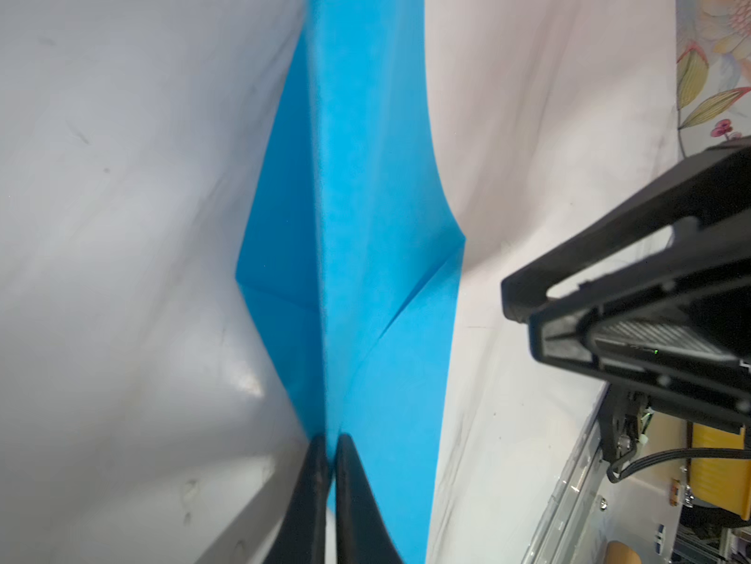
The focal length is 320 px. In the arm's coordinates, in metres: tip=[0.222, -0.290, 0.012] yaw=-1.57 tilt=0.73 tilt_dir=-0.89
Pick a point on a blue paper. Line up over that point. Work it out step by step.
Blue paper: at (358, 363)
Where the gripper would land: (318, 448)
Error right in the picture ~ 0.014 m
Error up in the picture ~ 0.023 m
Picture right, in the arm's axes = (cos(yaw), sin(yaw)) = (cos(-1.57), sin(-1.57)) = (0.001, -1.000)
Picture up, in the arm's axes = (-sin(yaw), cos(yaw)) = (1.000, 0.001)
Move = error right * picture right + error up * picture up = 0.014 * (0.001, -1.000) + 0.023 * (1.000, 0.001) = (0.023, -0.014) m
Target = tip + move = (0.222, -0.290) + (0.023, -0.014) = (0.245, -0.304) m
Distance to move = sqrt(0.023**2 + (-0.014)**2) = 0.027 m
Lined up before the move (within 0.02 m)? 0.027 >= 0.02, so no
